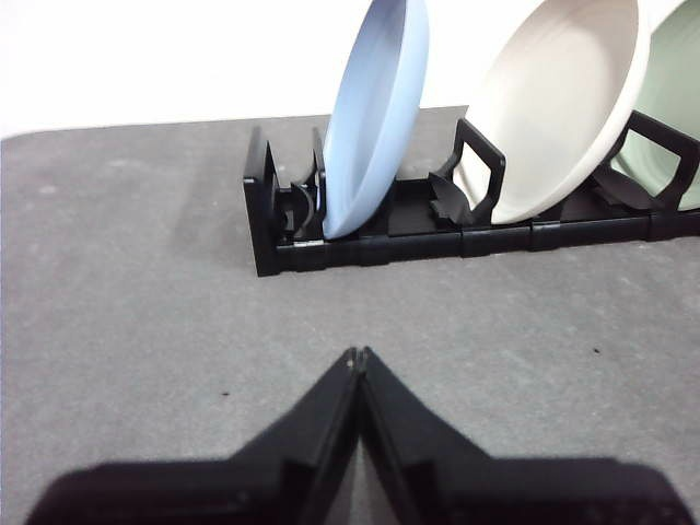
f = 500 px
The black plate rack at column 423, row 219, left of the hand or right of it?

right

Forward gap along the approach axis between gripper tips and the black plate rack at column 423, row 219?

approximately 31 centimetres

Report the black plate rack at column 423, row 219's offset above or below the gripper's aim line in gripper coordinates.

5 centimetres down

